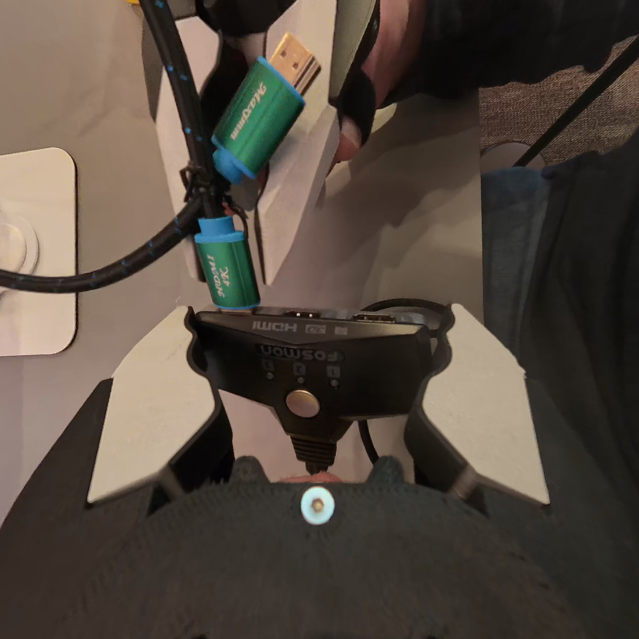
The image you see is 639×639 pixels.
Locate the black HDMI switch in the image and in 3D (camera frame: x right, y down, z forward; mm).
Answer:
(311, 366), at (-3, 17, 99)

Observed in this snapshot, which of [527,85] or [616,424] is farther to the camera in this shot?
[527,85]

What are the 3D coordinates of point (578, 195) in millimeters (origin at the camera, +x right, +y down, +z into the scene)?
(225, -108, 233)

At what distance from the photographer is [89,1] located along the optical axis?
302 millimetres

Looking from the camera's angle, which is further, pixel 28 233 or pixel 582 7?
pixel 28 233

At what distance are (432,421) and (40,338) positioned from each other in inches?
15.63

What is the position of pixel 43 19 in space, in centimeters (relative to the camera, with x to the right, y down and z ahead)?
(-31.9, -34.7, 31.0)

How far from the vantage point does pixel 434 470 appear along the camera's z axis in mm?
67

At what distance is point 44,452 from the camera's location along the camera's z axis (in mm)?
287

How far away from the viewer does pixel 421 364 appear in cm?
9.1

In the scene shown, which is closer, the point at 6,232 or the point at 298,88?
the point at 298,88

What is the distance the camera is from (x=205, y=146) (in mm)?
88

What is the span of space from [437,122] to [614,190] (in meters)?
0.145

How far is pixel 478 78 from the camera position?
20.0 cm

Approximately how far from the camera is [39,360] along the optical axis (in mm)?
292

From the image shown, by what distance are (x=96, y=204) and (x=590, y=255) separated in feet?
1.497

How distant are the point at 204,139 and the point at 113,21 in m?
0.392

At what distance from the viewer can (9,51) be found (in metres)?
0.314
